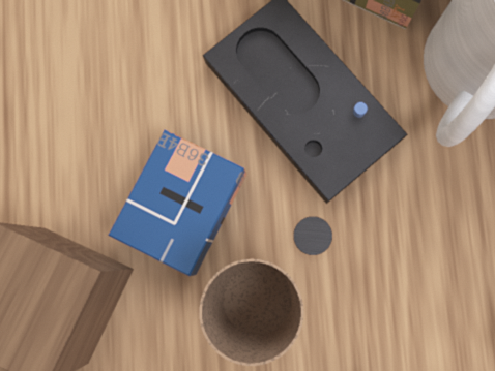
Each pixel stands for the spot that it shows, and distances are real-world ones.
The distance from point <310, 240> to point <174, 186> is 7.9 centimetres.
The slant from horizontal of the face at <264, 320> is 0°.
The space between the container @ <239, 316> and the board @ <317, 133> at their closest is 4.4 centimetres.
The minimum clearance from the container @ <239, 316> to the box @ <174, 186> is 1.5 centimetres.
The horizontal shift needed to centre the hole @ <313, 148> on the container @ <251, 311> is 8.6 centimetres.
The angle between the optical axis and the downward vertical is 8°.
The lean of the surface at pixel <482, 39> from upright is 0°.
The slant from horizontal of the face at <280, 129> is 0°.
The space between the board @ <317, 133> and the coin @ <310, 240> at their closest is 0.9 centimetres.
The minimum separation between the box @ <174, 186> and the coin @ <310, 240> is 3.7 centimetres.
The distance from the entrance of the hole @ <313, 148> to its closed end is 0.6 centimetres.
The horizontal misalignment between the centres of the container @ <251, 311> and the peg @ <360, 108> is 11.5 centimetres.
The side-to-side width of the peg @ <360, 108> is 0.6 centimetres.
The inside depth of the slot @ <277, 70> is 0.5 centimetres.
